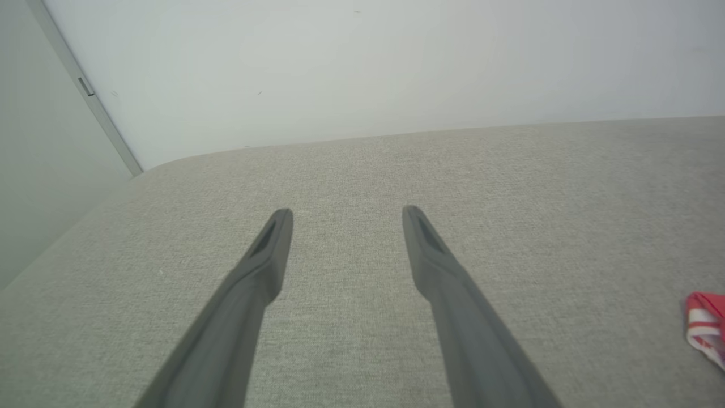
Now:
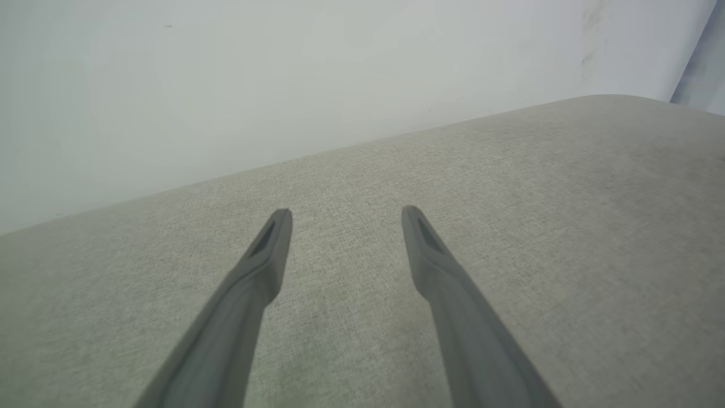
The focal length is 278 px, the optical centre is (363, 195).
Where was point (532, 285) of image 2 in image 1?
[653, 245]
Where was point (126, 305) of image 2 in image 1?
[349, 197]
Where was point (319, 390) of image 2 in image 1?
[488, 262]
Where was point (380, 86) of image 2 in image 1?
[524, 72]
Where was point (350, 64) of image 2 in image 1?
[500, 49]
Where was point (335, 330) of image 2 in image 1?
[495, 236]
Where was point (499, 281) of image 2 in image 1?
[625, 236]
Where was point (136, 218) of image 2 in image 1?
[332, 150]
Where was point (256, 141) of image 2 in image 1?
[401, 109]
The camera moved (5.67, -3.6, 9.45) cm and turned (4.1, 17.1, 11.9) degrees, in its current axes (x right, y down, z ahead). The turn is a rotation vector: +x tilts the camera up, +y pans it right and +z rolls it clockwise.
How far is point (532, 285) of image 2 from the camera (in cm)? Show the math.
Same point in image 1: (653, 245)
Lens distortion: too large to triangulate
Estimated depth ≈ 15.5 cm
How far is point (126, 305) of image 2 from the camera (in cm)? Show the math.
Same point in image 1: (349, 197)
Lens distortion: too large to triangulate
Estimated depth ≈ 16.6 cm
